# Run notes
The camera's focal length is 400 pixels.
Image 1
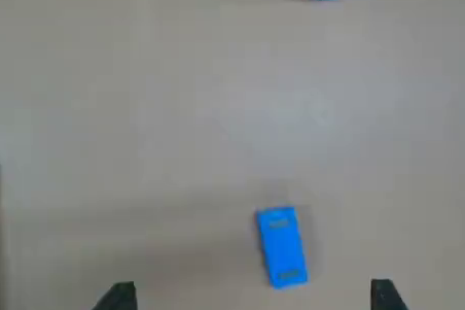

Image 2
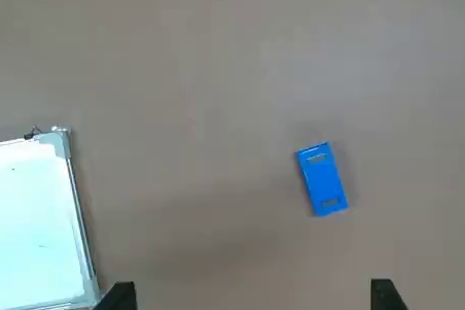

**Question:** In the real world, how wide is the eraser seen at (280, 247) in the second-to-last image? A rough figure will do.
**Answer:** It's about 0.06 meters across.

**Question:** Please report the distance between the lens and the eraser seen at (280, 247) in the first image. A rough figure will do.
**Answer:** Around 0.56 meters.

